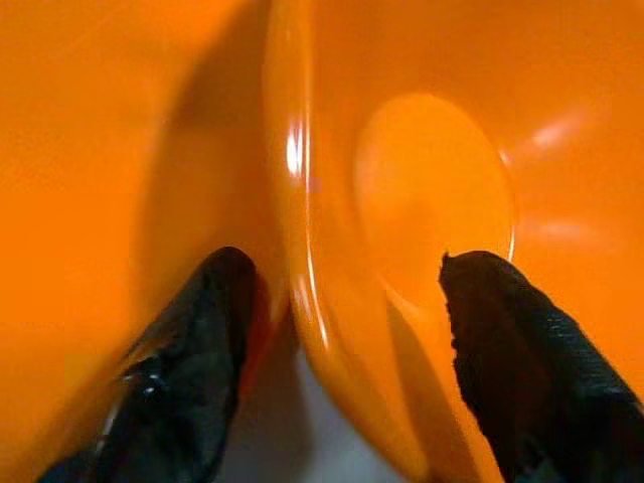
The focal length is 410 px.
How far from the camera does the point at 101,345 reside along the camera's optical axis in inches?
3.50

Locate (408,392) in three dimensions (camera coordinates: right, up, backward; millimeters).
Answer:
(17, -30, -80)

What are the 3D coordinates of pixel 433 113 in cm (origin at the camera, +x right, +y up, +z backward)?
(4.1, 4.6, -15.0)

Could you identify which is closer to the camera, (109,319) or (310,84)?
(310,84)

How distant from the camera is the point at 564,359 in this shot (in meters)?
0.061

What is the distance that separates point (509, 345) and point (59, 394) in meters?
0.086

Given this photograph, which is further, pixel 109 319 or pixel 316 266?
pixel 109 319

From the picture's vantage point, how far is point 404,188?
0.140 m

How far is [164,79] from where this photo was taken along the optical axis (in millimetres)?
103

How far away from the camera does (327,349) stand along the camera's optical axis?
0.215 ft

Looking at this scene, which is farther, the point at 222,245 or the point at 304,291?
the point at 222,245

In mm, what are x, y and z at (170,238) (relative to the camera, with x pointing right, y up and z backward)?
(-37, 0, -100)

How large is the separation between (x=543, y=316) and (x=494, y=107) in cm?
10.5

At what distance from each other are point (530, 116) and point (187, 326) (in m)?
0.143

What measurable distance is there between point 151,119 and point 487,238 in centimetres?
12.7

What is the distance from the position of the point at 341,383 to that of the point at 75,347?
0.060 m

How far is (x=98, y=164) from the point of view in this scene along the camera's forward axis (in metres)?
0.096

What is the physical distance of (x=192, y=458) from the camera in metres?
0.066

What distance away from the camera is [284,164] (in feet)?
0.204

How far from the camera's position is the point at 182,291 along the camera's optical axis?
0.279ft
